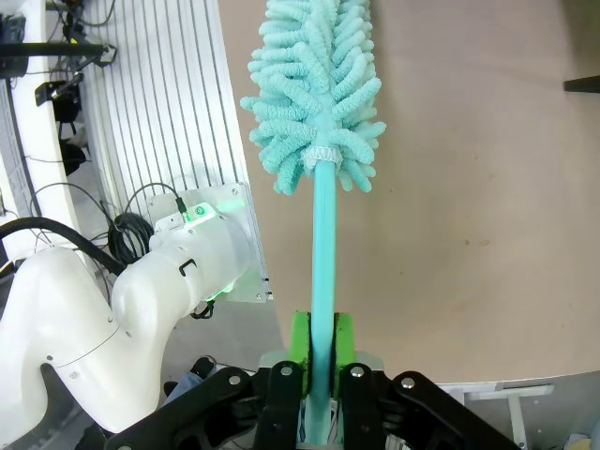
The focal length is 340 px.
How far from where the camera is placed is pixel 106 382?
0.324 m

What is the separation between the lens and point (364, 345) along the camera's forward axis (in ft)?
1.530

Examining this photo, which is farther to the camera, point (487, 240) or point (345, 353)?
point (487, 240)

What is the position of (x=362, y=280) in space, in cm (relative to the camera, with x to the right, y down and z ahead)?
(8.9, 5.9, 43.0)

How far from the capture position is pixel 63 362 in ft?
0.995

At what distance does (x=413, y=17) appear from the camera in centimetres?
28.7

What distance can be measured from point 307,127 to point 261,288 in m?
0.455

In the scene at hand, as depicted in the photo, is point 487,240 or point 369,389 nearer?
point 369,389

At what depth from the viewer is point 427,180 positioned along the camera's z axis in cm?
34.9

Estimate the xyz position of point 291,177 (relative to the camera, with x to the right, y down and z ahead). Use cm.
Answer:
(-0.1, -2.7, 16.0)

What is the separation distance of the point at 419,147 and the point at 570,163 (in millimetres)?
172

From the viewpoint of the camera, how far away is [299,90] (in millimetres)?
144

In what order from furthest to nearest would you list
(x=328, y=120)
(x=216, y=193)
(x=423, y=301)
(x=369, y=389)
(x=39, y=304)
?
(x=216, y=193)
(x=423, y=301)
(x=39, y=304)
(x=328, y=120)
(x=369, y=389)

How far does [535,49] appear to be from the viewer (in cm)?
24.4

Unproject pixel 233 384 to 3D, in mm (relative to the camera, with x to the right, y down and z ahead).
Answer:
(-18, 46, 97)

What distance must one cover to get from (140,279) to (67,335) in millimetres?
120

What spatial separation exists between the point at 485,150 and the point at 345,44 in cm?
23.5

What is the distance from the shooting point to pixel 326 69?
0.147 metres

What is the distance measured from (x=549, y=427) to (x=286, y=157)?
1756mm

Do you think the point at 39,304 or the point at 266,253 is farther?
the point at 266,253

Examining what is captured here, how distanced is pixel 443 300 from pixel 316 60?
0.344 metres

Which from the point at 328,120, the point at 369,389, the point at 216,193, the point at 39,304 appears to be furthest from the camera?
the point at 216,193

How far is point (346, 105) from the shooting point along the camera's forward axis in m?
0.141
